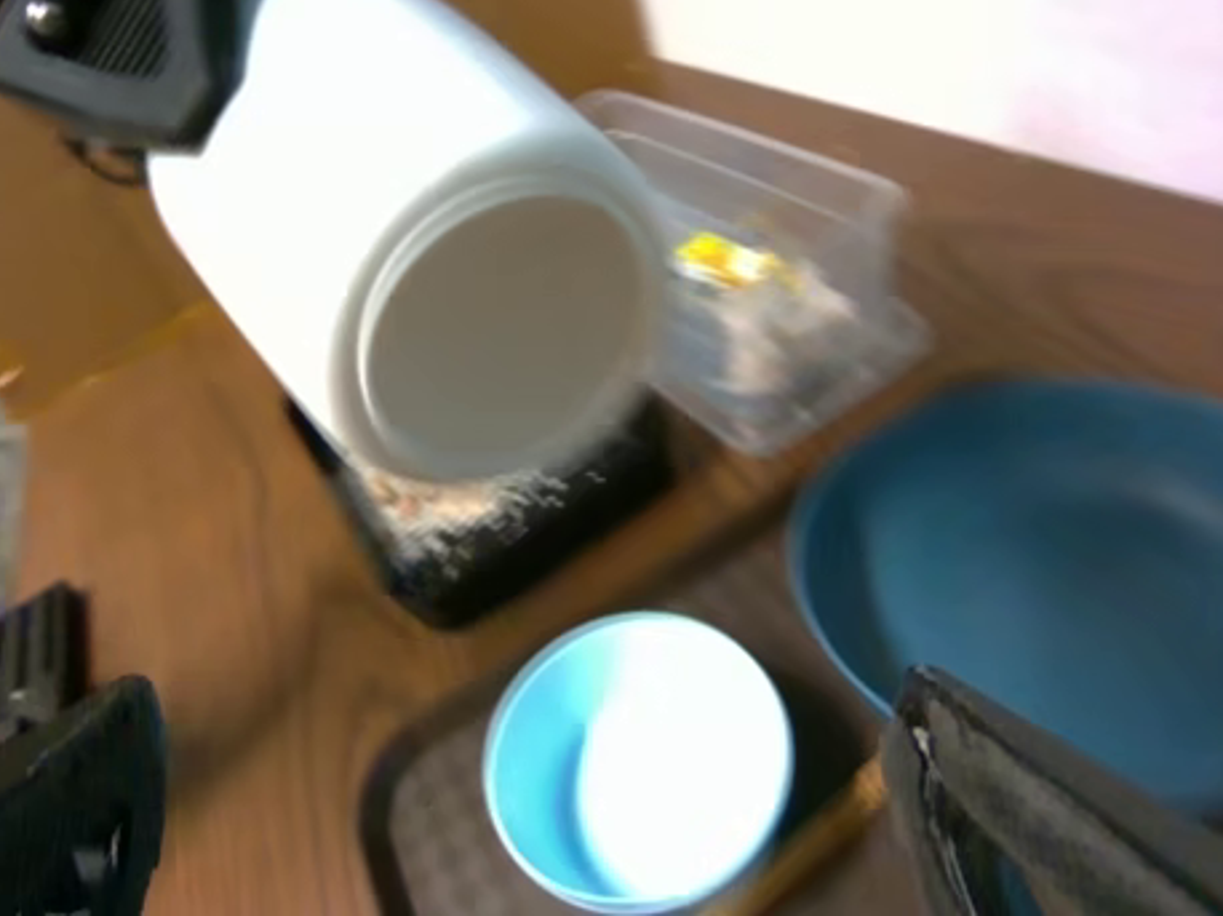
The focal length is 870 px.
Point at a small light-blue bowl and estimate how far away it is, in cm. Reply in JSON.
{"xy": [639, 730], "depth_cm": 38.7}
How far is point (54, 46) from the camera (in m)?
0.167
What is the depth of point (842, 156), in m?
0.684
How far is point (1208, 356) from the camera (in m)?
0.428
